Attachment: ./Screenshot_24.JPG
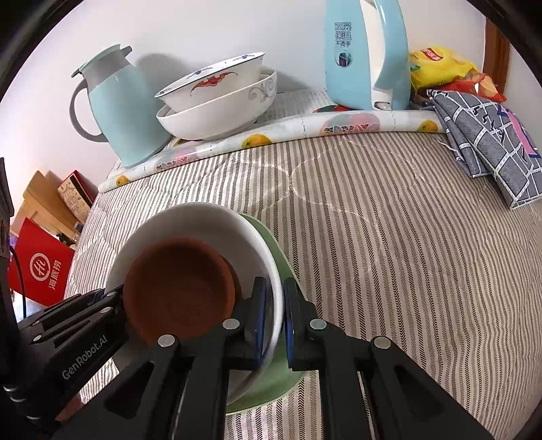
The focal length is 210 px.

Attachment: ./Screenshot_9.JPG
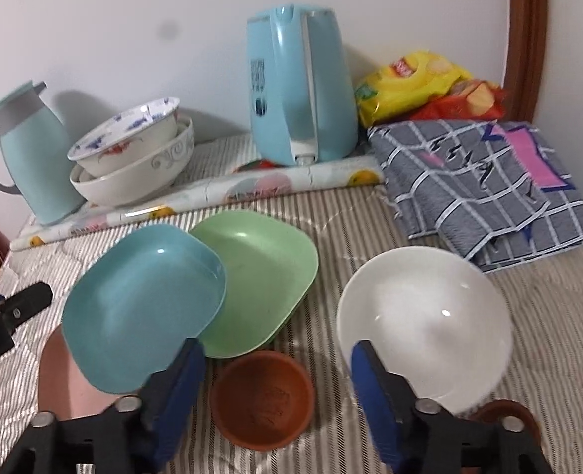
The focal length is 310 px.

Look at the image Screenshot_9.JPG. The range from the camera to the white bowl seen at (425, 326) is 214 mm.
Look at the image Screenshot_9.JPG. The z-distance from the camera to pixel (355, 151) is 404 mm.
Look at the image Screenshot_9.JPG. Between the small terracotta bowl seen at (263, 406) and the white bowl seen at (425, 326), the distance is 137 mm.
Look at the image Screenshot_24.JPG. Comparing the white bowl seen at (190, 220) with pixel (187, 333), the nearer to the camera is pixel (187, 333).
